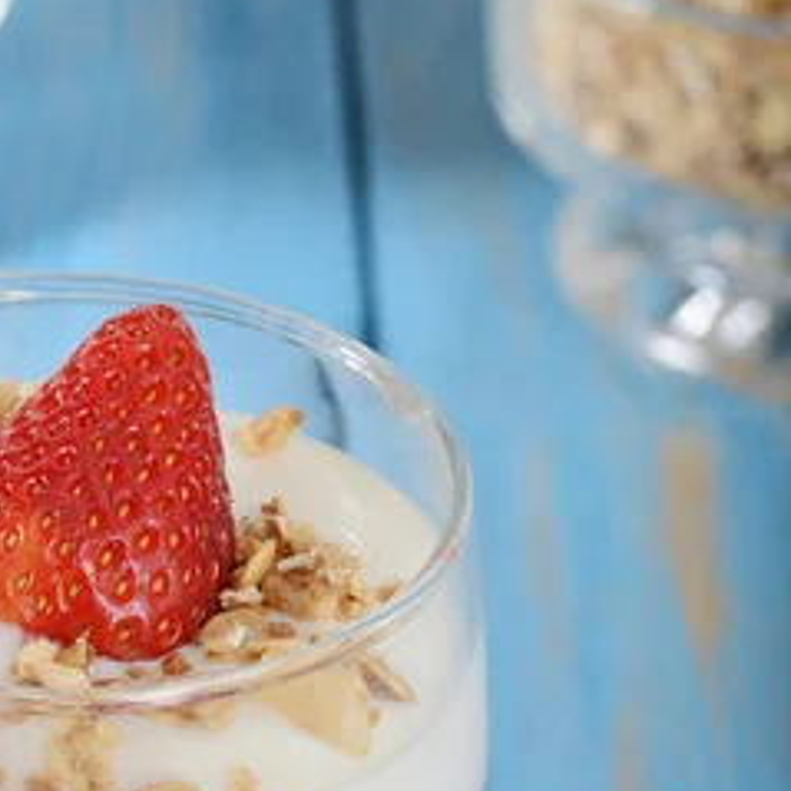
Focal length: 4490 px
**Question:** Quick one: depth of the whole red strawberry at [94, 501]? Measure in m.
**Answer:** about 0.424 meters

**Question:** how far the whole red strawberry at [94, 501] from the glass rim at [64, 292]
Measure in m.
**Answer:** about 0.053 meters

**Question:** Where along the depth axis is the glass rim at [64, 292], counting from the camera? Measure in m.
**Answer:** about 0.471 meters

